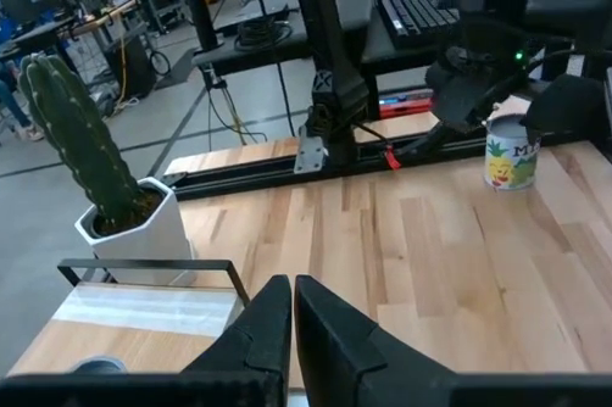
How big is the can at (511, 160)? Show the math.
True size ≈ 10.3 cm
Edge pixels: (510, 190), (514, 114)
Apparent size = √((514 - 510)² + (190 - 114)²) = 76 px
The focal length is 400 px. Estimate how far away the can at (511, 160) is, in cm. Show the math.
Depth = focal length · true size / apparent size = 400 · 10.3 / 76 = 54.2 cm
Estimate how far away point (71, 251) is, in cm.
243.6
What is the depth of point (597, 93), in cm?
39.0
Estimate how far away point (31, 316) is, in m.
2.052
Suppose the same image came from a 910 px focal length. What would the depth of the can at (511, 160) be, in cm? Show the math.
Depth = focal length · true size / apparent size = 910 · 10.3 / 76 = 123.3 cm
